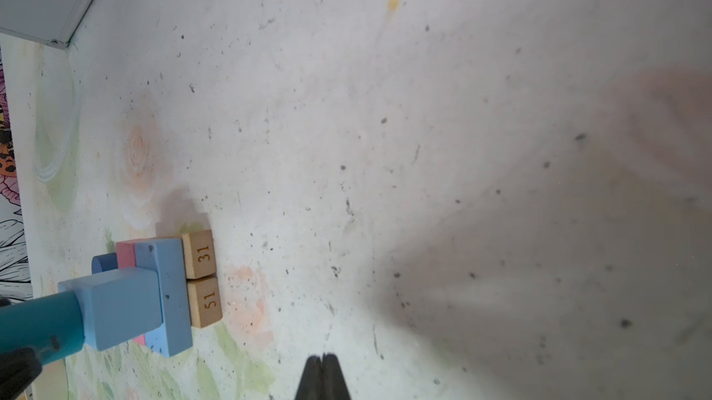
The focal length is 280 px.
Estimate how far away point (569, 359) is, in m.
0.077
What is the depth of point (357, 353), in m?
0.117
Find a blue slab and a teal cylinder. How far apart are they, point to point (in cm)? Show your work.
Blue slab: pixel (158, 254), depth ~ 15.4 cm
Teal cylinder: pixel (40, 323), depth ~ 13.0 cm
Difference across the image ~ 4.9 cm
Depth difference = 15.4 - 13.0 = 2.4 cm
Total distance = sqrt(difference across the image**2 + depth difference**2) = sqrt(4.9**2 + 2.4**2) = 5.5 cm
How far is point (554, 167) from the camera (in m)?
0.076
